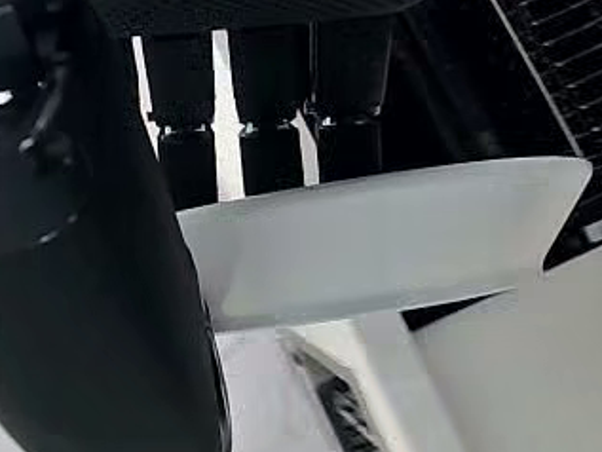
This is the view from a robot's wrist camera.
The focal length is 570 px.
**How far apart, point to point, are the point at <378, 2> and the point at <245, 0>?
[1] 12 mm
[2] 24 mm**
[2] 24 mm

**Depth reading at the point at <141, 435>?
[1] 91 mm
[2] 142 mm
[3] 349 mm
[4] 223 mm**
[1] 91 mm

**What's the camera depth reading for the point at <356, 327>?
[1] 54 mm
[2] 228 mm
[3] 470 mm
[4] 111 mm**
[3] 470 mm

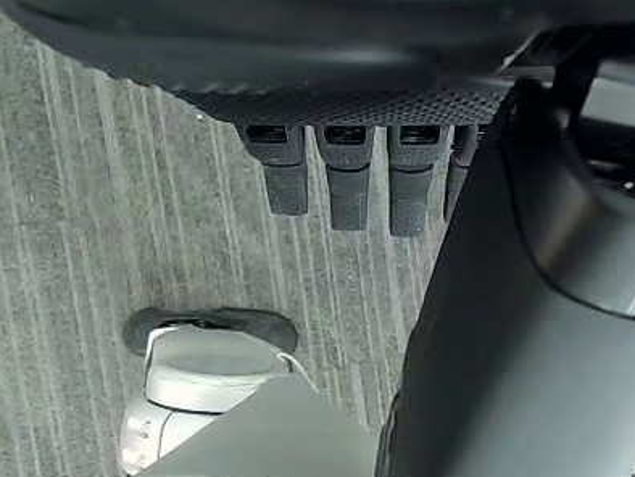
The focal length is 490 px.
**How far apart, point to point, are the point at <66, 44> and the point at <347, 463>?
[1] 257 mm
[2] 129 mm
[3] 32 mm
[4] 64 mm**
[2] 129 mm

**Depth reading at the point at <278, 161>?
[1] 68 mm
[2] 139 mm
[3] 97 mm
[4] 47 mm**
[2] 139 mm

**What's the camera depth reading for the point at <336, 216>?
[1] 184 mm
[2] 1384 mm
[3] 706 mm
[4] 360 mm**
[1] 184 mm

